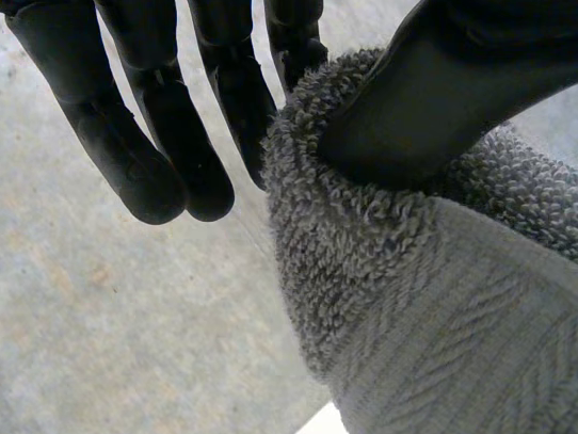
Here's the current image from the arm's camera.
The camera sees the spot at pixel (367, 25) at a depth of 89 centimetres.
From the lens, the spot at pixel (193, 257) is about 71 centimetres away.
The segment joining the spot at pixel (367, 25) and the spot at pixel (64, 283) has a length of 77 centimetres.
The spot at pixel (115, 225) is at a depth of 69 centimetres.
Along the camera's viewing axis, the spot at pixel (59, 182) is 67 centimetres out.
